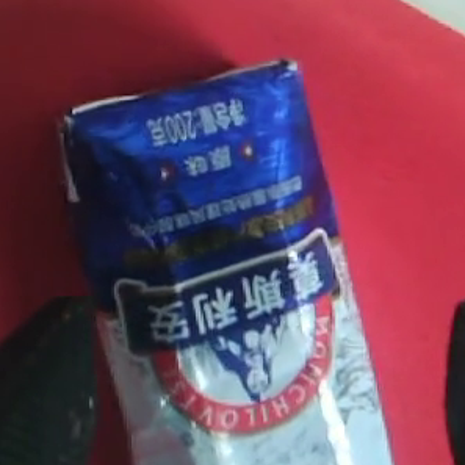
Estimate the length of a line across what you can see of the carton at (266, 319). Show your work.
Actual size ≈ 4.9 cm
Endpoints: (106, 357), (355, 299)
Size in pixels = sqrt((355 - 106)^2 + (357 - 299)^2) = 256 px
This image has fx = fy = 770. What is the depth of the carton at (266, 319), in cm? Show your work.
Distance = focal length * actual size / size in pixels = 770 * 4.9 / 256 = 14.7 cm
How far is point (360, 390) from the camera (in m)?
0.151
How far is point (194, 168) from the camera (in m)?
0.137
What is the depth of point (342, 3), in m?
0.190
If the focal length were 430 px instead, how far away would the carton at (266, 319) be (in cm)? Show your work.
Distance = focal length * actual size / size in pixels = 430 * 4.9 / 256 = 8.2 cm
